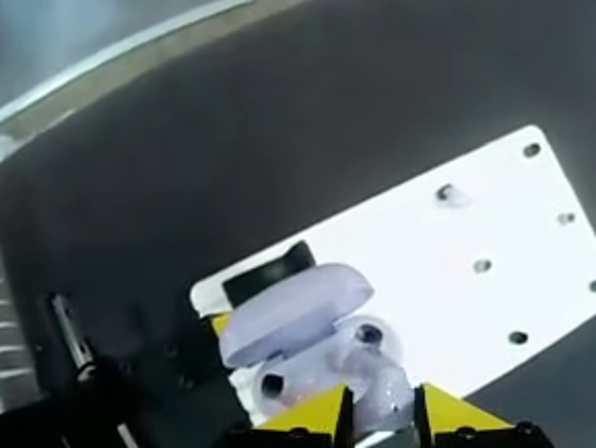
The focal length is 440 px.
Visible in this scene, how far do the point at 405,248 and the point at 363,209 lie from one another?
0.131 feet

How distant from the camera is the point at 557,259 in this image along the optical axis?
10.94 inches

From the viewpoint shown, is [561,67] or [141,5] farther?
[141,5]

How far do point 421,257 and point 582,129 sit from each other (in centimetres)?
17.8

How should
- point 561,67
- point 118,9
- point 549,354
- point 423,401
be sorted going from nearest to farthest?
point 423,401 < point 549,354 < point 561,67 < point 118,9

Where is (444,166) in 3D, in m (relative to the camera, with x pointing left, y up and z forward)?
(-0.105, 0.043, 0.303)

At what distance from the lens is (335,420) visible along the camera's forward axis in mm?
97

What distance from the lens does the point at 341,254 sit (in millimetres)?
297

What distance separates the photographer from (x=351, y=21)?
1.100 ft

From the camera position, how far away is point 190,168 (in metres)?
0.327

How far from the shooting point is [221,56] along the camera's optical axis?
342 mm

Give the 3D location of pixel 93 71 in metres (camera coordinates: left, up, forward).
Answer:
(0.669, 0.466, 1.216)

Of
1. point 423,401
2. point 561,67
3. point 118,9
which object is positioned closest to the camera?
point 423,401

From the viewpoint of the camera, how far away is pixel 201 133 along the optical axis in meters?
0.331

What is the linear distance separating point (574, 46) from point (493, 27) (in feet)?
0.258

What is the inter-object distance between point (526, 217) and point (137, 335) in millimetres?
304

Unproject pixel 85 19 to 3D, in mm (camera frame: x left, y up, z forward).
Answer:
(675, 593, 1101)

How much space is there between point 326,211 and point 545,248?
0.162 m

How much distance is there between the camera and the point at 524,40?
1.036 ft

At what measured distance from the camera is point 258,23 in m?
0.345

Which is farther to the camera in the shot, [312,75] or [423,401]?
[312,75]

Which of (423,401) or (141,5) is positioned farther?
(141,5)
